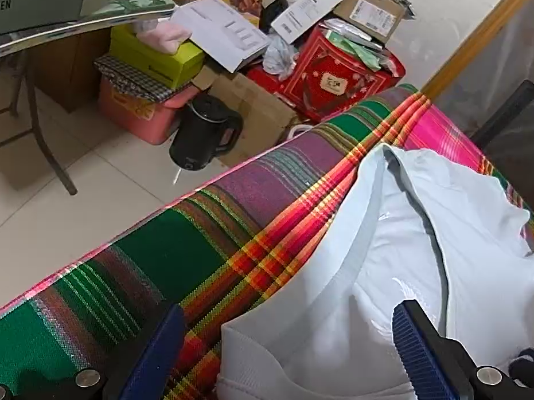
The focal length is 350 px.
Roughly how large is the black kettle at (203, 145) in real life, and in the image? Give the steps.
Actual span ≈ 23.9 cm
Edges: (193, 170), (221, 101)
Span in the image = √((221 − 193)² + (170 − 101)²) = 74 px
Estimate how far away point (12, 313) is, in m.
0.085
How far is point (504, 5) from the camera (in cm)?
85.7
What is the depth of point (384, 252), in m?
0.202
